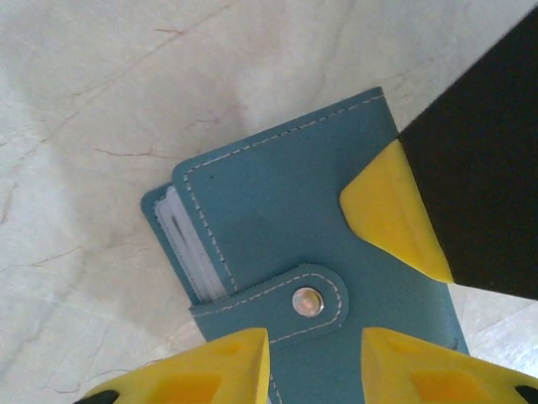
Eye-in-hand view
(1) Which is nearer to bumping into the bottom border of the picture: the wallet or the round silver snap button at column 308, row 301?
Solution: the round silver snap button
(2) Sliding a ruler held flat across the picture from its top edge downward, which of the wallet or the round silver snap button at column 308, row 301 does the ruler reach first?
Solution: the wallet
